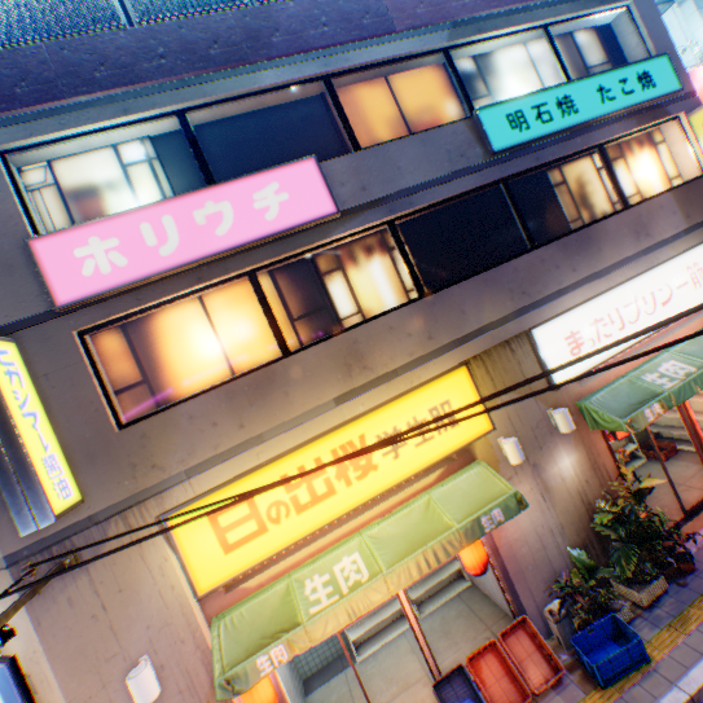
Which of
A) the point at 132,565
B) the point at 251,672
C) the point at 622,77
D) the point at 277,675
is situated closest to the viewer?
the point at 251,672

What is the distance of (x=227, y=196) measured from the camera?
6820 mm

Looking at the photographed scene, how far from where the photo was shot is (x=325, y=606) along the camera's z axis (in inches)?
247

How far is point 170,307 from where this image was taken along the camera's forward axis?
7258 mm

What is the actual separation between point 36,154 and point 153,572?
6768 mm

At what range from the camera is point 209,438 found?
6671mm

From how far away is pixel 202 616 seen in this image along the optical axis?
6659mm

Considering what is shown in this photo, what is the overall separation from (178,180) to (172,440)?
4.55 metres

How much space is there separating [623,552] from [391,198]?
7627mm

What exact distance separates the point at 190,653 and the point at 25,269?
611 centimetres

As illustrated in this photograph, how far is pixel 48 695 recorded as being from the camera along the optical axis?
6.38 m

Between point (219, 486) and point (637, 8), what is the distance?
1408cm

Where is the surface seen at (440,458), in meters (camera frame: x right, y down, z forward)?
(1.64, 1.92, 7.57)

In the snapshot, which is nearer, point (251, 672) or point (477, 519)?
point (251, 672)

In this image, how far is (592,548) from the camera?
8.27 m

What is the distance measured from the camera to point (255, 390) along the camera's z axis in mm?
6860

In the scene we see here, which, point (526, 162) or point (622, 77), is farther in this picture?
point (622, 77)

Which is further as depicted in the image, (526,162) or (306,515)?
(526,162)

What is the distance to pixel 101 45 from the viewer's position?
668 centimetres

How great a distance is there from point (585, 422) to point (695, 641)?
366cm

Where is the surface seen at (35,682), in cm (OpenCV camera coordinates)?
(-480, 503, 691)

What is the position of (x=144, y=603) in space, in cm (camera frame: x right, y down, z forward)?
(-295, 360, 635)

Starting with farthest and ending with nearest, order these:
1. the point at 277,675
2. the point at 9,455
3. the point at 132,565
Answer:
the point at 277,675 → the point at 132,565 → the point at 9,455
